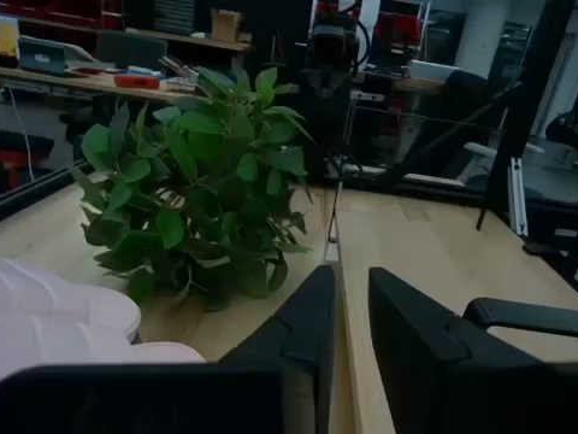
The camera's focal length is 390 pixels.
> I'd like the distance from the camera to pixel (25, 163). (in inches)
109 inches
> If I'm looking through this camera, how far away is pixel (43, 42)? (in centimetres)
224 centimetres
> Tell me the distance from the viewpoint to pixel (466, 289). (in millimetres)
368 millimetres
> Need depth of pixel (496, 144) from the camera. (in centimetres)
71 centimetres
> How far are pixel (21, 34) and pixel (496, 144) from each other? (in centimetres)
299 centimetres
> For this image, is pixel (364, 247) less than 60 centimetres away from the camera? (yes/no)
yes
